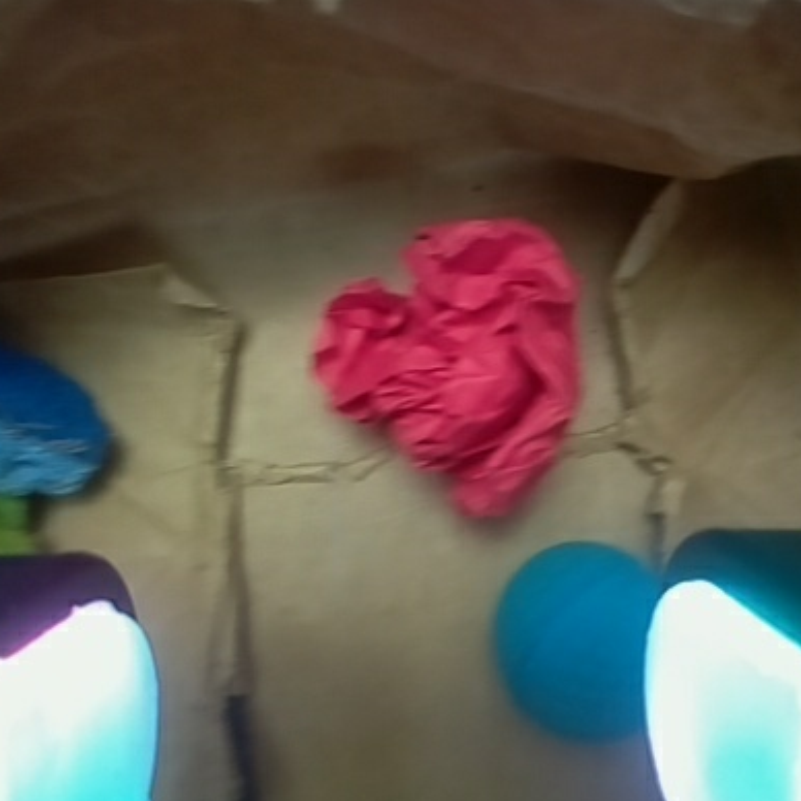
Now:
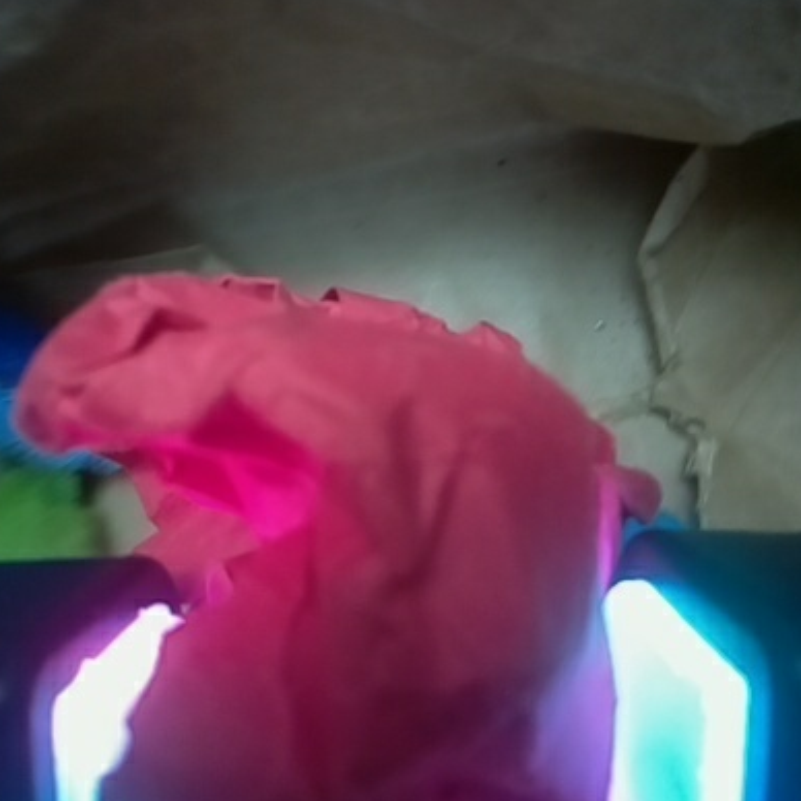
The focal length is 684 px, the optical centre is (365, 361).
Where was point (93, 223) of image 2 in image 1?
[59, 238]
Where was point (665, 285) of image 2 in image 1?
[637, 318]
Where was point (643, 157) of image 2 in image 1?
[618, 189]
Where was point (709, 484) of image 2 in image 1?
[675, 523]
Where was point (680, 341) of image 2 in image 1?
[650, 376]
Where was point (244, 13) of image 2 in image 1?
[214, 31]
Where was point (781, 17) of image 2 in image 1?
[758, 55]
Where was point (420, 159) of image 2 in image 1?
[394, 184]
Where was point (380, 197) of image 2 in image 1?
[354, 220]
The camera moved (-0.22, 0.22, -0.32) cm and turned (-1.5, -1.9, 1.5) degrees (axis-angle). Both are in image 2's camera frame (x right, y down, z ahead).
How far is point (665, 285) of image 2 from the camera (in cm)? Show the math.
Same point in image 1: (637, 318)
Lens distortion: small
With the camera's turn undone = (637, 318) rotated by (1.5, 1.9, -1.5) degrees = (663, 292)
Shift in y = 292 - 285 = 7 px, too small to triangulate
Depth by eye ≈ 16.5 cm
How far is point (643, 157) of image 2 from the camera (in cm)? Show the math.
Same point in image 1: (618, 189)
Lens distortion: small
With the camera's turn undone = (618, 189) rotated by (1.5, 1.9, -1.5) degrees = (641, 160)
Shift in y = 160 - 157 = 3 px, too small to triangulate
Depth by eye ≈ 17.2 cm
